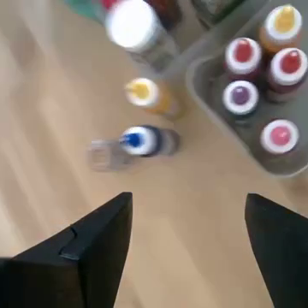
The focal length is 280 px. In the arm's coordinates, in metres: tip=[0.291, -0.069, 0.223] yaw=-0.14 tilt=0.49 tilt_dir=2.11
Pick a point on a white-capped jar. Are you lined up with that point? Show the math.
White-capped jar: at (133, 24)
Going straight down, the gripper lands at: (234, 176)
Offset right in the picture ≈ -0.078 m
Offset up in the picture ≈ 0.143 m
Picture right, in the arm's axes = (cos(yaw), sin(yaw)) = (cos(-0.14), sin(-0.14)) = (0.990, -0.140)
Picture up, in the arm's axes = (-sin(yaw), cos(yaw)) = (0.140, 0.990)
Move = offset right · picture right + offset up · picture up = -0.078 · (0.990, -0.140) + 0.143 · (0.140, 0.990) = (-0.057, 0.152) m
Goal = tip + move = (0.291, -0.069) + (-0.057, 0.152) = (0.234, 0.083) m
Length of the move = √((-0.057)² + 0.152²) = 0.162 m
Lined up (within 0.02 m)? 0.162 ≥ 0.02, so no
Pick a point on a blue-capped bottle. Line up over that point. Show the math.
Blue-capped bottle: at (142, 140)
Going straight down, the gripper lands at: (234, 176)
Offset right in the picture ≈ -0.076 m
Offset up in the picture ≈ 0.038 m
Picture right, in the arm's axes = (cos(yaw), sin(yaw)) = (cos(-0.14), sin(-0.14)) = (0.990, -0.140)
Picture up, in the arm's axes = (-sin(yaw), cos(yaw)) = (0.140, 0.990)
Move = offset right · picture right + offset up · picture up = -0.076 · (0.990, -0.140) + 0.038 · (0.140, 0.990) = (-0.070, 0.048) m
Goal = tip + move = (0.291, -0.069) + (-0.070, 0.048) = (0.221, -0.021) m
Length of the move = √((-0.070)² + 0.048²) = 0.085 m
Lined up to begin with (within 0.02 m)? 0.085 ≥ 0.02, so no
